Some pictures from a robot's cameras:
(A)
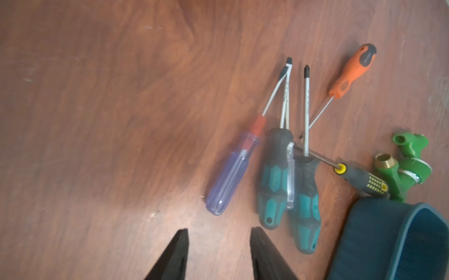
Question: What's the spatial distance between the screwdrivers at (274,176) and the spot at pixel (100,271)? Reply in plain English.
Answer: About 17.5 cm.

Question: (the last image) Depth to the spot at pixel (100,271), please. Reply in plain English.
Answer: Looks like 13.3 cm.

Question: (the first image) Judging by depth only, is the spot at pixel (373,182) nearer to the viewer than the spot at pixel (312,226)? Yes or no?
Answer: no

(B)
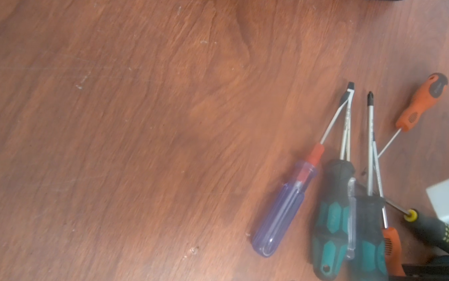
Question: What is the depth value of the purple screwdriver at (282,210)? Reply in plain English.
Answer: It's roughly 17.9 cm from the lens.

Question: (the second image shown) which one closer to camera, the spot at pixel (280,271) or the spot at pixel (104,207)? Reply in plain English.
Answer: The spot at pixel (104,207) is closest.

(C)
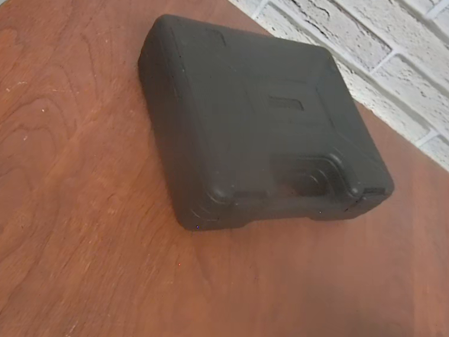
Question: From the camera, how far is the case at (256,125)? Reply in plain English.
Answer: That's 36.6 cm.

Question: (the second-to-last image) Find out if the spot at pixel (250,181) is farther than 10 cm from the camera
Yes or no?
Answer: yes

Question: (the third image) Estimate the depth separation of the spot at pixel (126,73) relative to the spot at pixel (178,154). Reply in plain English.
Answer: Something like 5.6 cm.

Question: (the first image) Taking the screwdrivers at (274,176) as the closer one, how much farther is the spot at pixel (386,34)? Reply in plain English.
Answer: I'd say 10.2 cm.

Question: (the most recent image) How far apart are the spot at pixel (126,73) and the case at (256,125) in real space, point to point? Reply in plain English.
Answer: My estimate is 14.5 cm.

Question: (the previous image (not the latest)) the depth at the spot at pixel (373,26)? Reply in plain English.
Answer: Close to 24.9 cm.

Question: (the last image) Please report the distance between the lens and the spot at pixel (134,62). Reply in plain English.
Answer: It's roughly 42.0 cm from the lens.

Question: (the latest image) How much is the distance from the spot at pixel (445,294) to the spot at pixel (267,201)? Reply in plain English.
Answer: They're about 29.3 cm apart.

